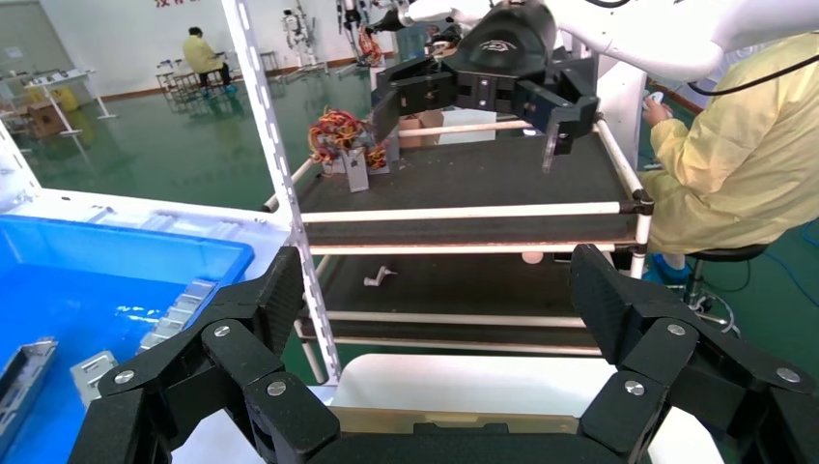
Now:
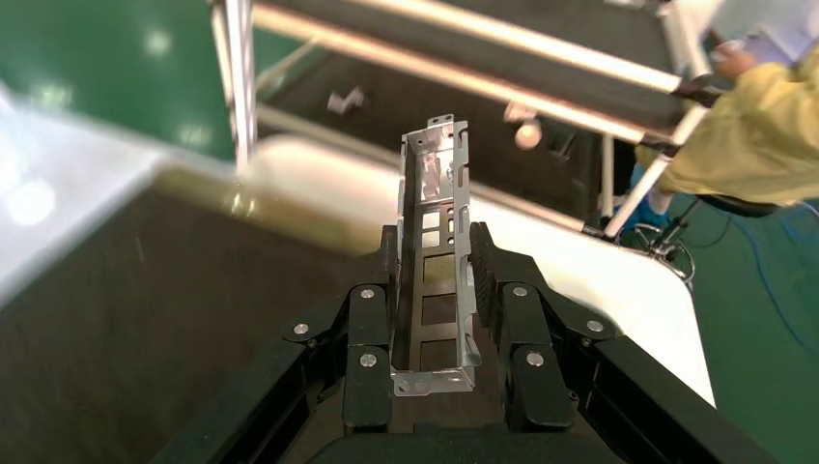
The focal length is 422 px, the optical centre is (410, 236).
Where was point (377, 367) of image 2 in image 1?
on the gripper
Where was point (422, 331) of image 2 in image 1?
out of view
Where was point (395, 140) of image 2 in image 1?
[426, 296]
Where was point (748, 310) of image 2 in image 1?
[811, 334]
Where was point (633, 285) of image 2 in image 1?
hidden
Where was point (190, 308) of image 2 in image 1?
out of view
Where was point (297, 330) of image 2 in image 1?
on the gripper
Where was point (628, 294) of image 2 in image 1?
hidden
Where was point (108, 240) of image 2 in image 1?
out of view
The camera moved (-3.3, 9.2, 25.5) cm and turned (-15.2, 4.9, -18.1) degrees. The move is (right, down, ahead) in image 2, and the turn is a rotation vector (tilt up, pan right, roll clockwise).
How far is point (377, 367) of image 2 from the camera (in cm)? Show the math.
Match in image 1: it moves with the camera, so can't triangulate
Estimated depth ≈ 9.2 cm
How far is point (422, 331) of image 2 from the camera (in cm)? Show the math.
Match in image 1: out of view, so can't triangulate
Estimated depth ≈ 14.3 cm
